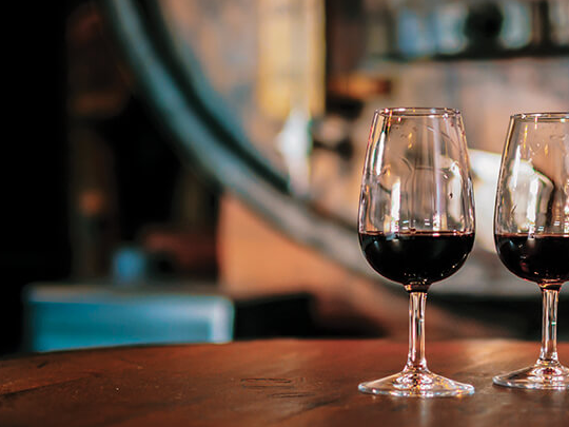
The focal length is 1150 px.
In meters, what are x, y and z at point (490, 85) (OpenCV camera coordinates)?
(0.30, -0.19, 1.70)

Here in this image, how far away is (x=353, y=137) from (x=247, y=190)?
0.19m

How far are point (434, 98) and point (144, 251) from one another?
0.84 meters

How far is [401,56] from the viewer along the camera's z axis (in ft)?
5.82

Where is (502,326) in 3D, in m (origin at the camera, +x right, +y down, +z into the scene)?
(0.33, 0.17, 1.73)

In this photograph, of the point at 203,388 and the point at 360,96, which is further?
the point at 360,96

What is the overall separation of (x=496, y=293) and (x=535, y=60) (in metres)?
0.34

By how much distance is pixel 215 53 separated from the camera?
1939 mm

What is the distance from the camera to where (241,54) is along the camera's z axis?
6.30 feet

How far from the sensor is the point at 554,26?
1.63 metres

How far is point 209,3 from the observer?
194cm

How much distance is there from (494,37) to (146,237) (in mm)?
1876

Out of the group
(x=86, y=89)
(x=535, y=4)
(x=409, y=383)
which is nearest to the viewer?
(x=409, y=383)

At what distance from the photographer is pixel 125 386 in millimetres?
842

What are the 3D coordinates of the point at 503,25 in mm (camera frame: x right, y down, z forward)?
(316, -271, 1659)

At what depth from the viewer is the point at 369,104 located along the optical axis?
1.80m

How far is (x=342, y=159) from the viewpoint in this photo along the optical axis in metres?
1.81

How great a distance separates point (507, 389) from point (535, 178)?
16 centimetres

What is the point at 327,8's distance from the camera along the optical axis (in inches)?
71.9

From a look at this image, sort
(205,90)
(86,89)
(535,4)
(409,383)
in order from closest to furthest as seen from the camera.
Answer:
(409,383) → (535,4) → (205,90) → (86,89)

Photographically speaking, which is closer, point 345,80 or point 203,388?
point 203,388

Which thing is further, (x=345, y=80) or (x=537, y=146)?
(x=345, y=80)

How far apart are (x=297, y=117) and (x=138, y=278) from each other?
529 millimetres
